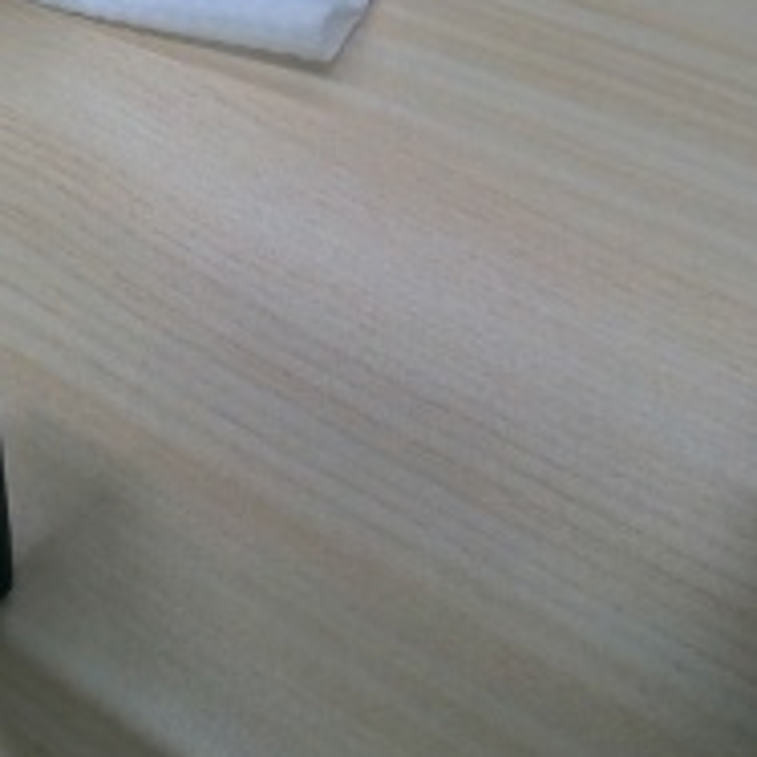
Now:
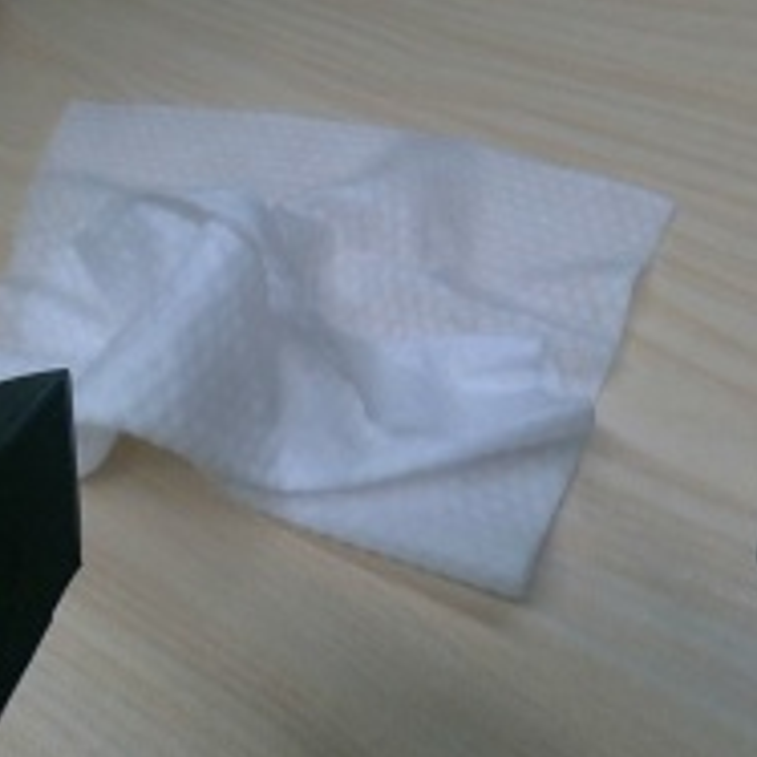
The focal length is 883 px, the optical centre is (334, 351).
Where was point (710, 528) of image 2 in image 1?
[537, 14]
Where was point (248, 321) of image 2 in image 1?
out of view
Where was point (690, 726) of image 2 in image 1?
[501, 175]
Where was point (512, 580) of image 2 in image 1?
[312, 42]
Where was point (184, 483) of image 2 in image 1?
out of view
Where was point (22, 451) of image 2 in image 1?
on the gripper
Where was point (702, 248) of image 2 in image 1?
out of view
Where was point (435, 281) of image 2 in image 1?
out of view
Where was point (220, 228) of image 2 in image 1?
out of view
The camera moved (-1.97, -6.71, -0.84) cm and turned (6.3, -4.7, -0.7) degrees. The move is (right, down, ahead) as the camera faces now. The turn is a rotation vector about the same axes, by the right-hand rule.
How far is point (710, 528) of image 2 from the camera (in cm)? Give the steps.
Match in image 1: (537, 14)
Lens distortion: small
Without the rotation = (537, 14) rotated by (-6.3, 4.7, 0.7) degrees = (610, 118)
Disparity in y = 118 − 528 = -410 px
Pixels from centre = 118 − 351 = -233 px
Depth = (focal length × move down − pixels from centre × move ahead) / disparity = (883 × (-6.71) − (-233) × (-0.84)) / (-410) = (-5924.93 − 195.72) / (-410) = -6120.65 / (-410) = 14.9 cm
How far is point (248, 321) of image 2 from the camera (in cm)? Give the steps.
Match in image 1: out of view, so can't triangulate
Depth by eye ≈ 14.6 cm
